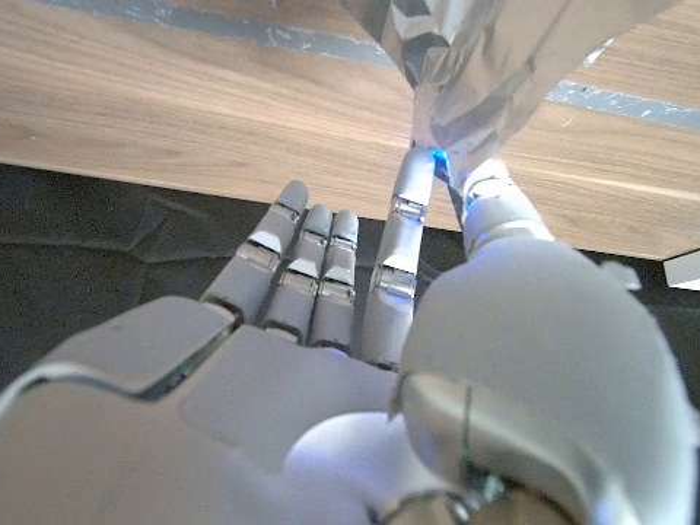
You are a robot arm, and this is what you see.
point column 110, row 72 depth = 30.3 centimetres
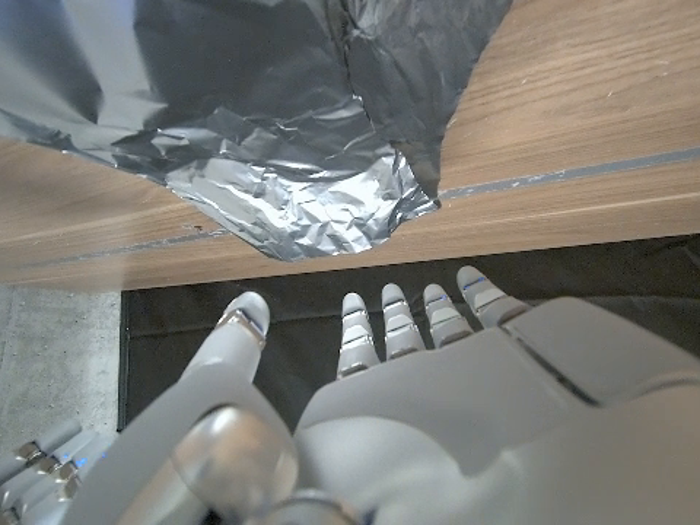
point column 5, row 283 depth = 69.4 centimetres
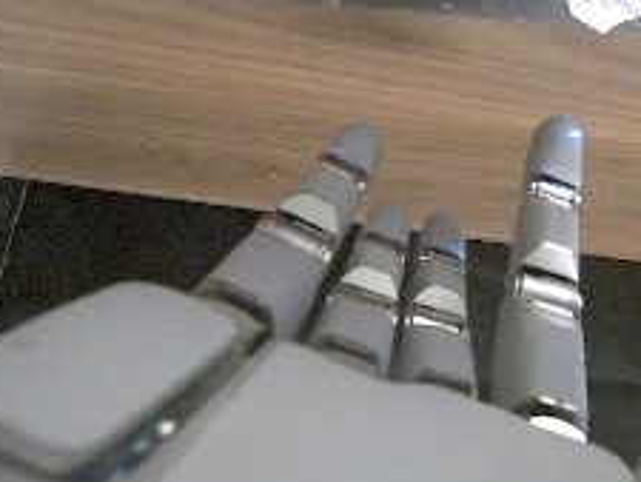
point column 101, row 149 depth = 47.9 centimetres
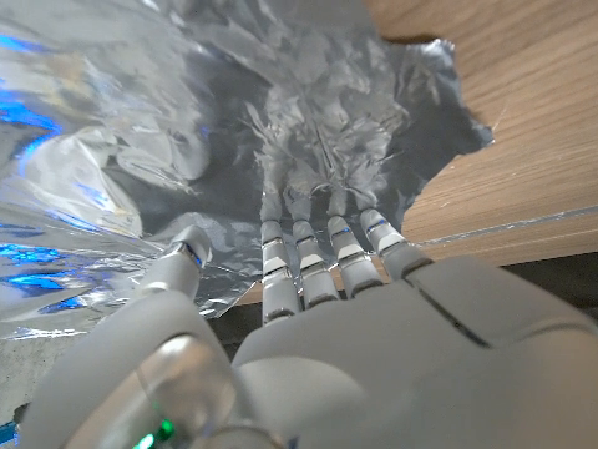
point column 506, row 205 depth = 19.8 centimetres
